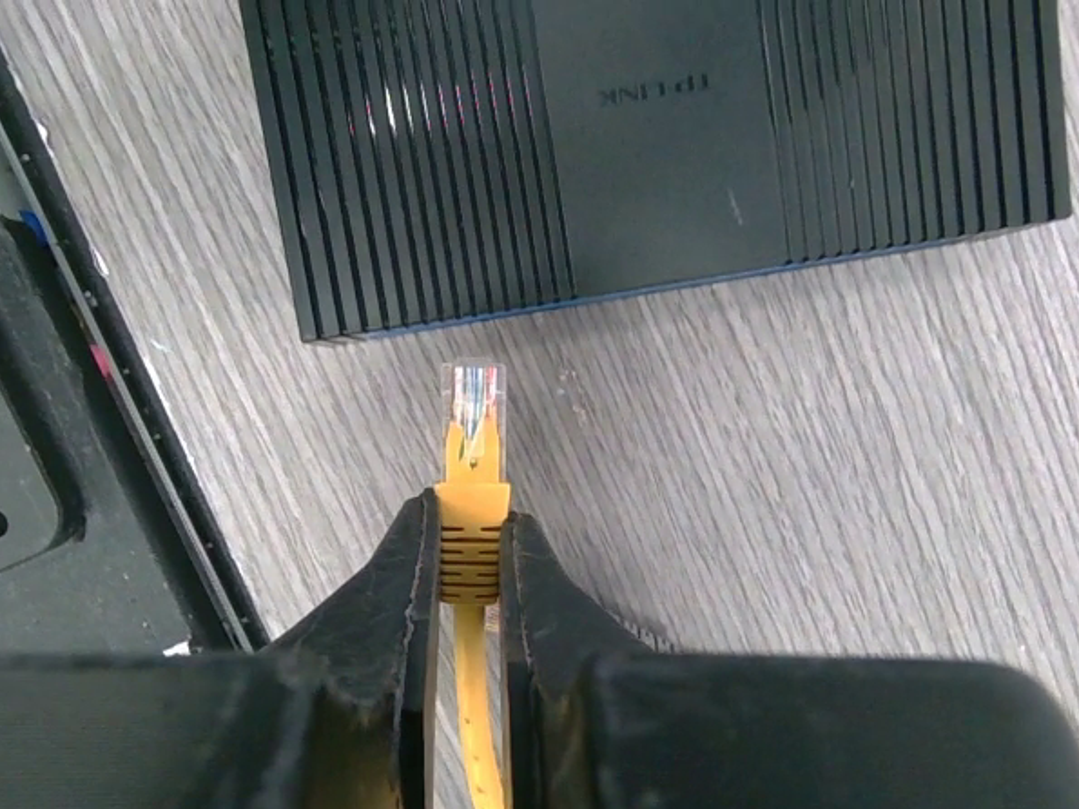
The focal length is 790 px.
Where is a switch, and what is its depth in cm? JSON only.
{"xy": [661, 144], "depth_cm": 13.7}
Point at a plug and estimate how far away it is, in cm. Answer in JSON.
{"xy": [474, 403], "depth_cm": 13.6}
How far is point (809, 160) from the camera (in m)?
0.14
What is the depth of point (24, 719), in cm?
3.3
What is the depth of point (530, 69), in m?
0.14
